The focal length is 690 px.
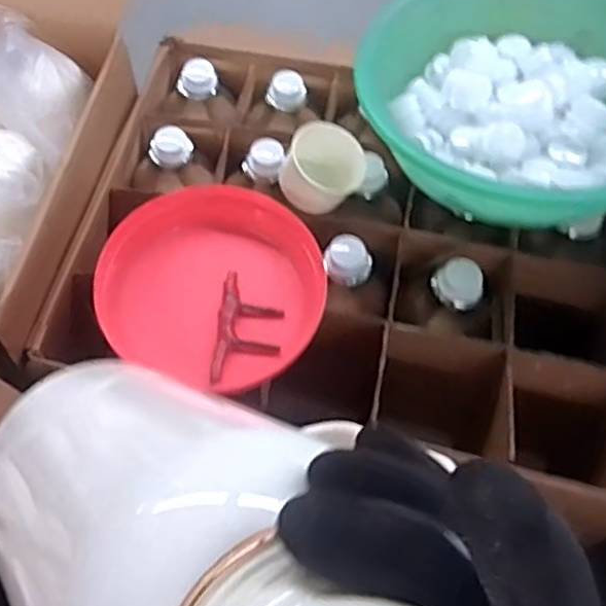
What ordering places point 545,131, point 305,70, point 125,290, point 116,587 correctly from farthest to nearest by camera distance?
1. point 305,70
2. point 545,131
3. point 125,290
4. point 116,587

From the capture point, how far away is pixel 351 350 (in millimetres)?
723

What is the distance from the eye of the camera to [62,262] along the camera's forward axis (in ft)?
2.410

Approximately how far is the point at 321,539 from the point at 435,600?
3.2 cm

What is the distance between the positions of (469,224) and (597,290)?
0.159 m

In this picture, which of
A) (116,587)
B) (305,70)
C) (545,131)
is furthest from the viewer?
(305,70)

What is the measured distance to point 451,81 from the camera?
0.793 metres

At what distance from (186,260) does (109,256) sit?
0.269 ft

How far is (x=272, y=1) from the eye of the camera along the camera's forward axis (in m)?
1.572

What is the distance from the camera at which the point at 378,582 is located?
7.05 inches

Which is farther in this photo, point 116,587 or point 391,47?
point 391,47

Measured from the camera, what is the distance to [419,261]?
2.575 feet

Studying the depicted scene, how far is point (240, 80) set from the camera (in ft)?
3.028

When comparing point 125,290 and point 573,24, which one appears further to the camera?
point 573,24

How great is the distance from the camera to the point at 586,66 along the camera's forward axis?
829 mm

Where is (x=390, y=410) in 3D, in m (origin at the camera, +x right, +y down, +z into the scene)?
(0.129, 0.163, 1.087)

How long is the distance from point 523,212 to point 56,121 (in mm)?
505

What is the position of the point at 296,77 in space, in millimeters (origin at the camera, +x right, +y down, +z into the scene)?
(-10, -283, 868)

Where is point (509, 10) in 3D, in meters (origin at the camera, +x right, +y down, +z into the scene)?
(0.242, -0.348, 0.853)

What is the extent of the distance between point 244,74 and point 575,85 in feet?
1.312

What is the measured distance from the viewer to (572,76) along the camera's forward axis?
2.579ft

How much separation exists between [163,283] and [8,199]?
0.184 meters
